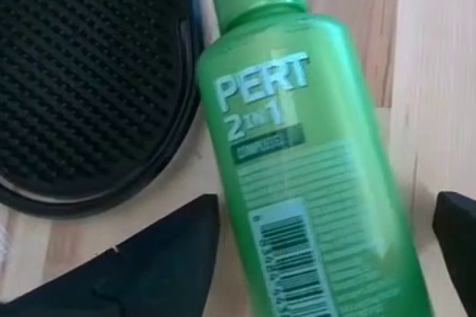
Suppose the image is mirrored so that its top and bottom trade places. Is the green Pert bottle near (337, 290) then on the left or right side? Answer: right
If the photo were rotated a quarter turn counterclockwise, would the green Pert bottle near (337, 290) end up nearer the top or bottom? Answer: top
